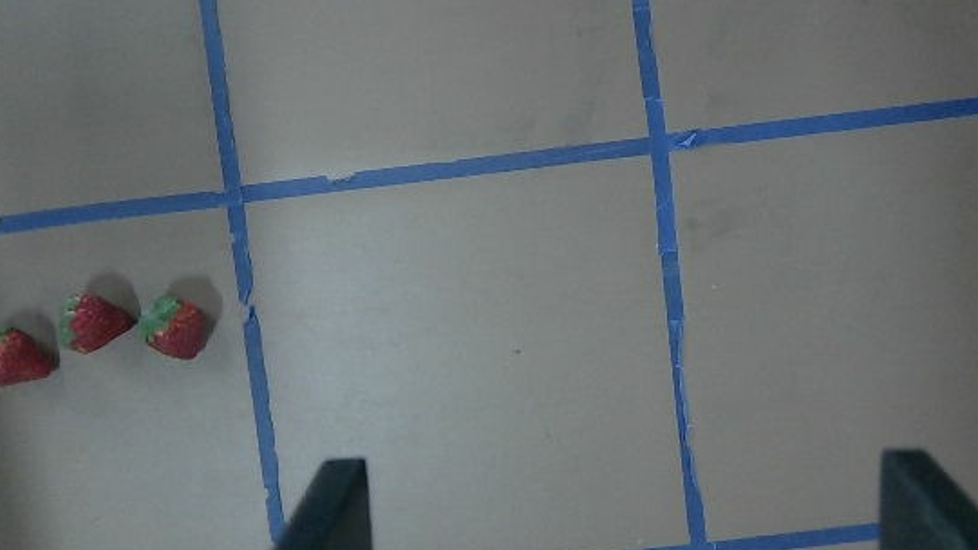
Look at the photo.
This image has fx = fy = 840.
Along the tool axis, the strawberry located at <8, 357> sits beyond the tool tip by 11.4 inches.
Relative to the gripper, the strawberry located at <8, 357> is on the left.
